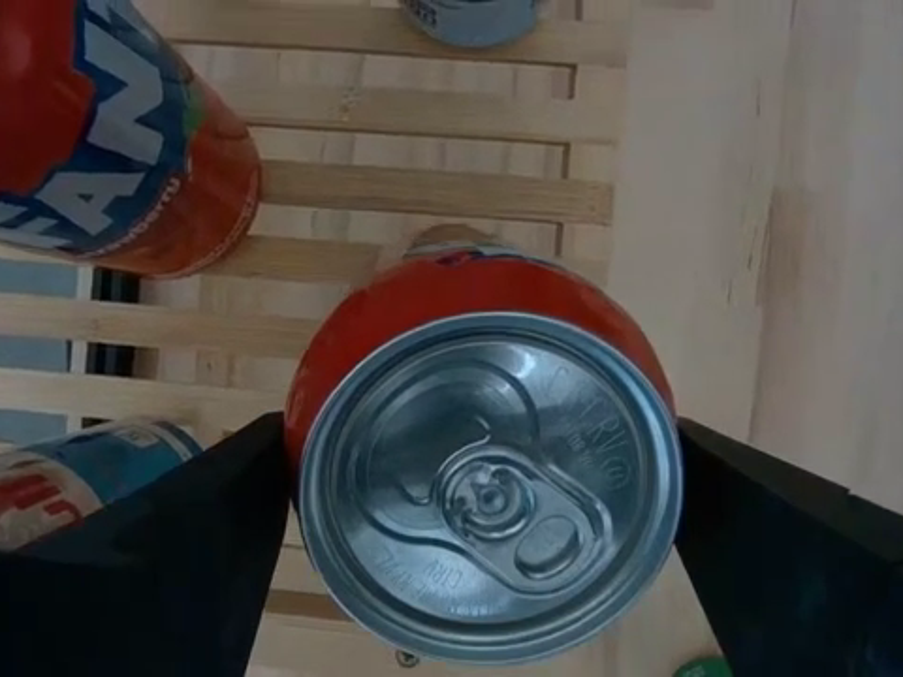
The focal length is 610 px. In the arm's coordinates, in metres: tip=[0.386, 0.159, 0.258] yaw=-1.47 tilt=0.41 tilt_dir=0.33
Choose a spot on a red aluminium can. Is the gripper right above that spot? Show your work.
Red aluminium can: pixel (476, 469)
Spot straight below the gripper: (491, 451)
Offset right in the image ≈ -0.002 m
Offset up in the image ≈ 0.000 m
Image right, in the arm's axes = (cos(yaw), sin(yaw)) = (cos(-1.47), sin(-1.47)) = (0.101, -0.995)
Image up, in the arm's axes = (-sin(yaw), cos(yaw)) = (0.995, 0.101)
Move = offset right × image right + offset up × image up = -0.002 × (0.101, -0.995) + 0.000 × (0.995, 0.101) = (0.000, 0.002) m
Goal = tip + move = (0.386, 0.159) + (0.000, 0.002) = (0.386, 0.161) m
Length of the move = √(0.000² + 0.002²) = 0.002 m
Lined up (within 0.02 m)? 0.002 < 0.02, so yes
